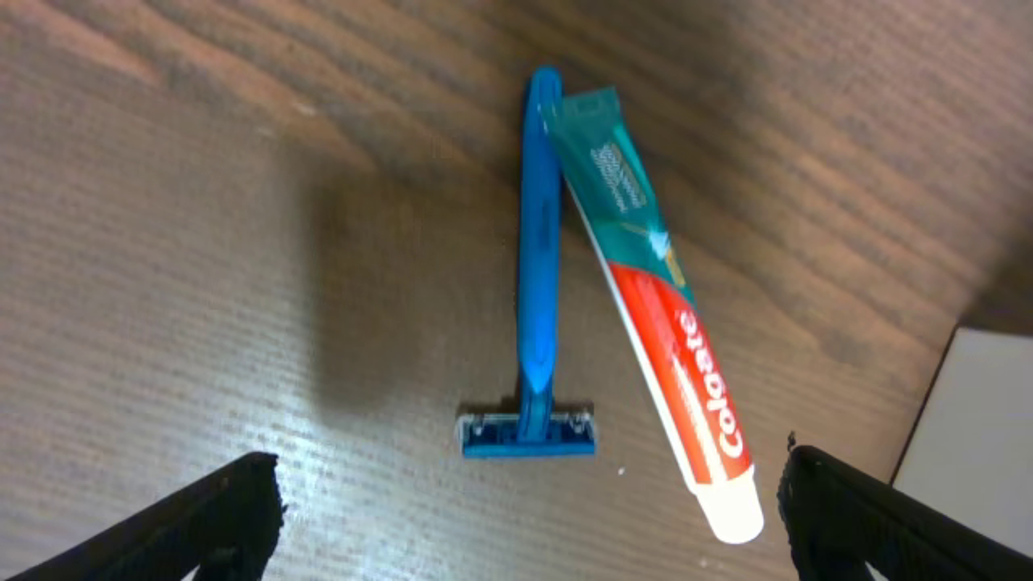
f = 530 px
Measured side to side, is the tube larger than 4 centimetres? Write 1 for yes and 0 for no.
0

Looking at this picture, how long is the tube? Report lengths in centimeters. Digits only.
14.8

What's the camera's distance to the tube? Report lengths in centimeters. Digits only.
15.2

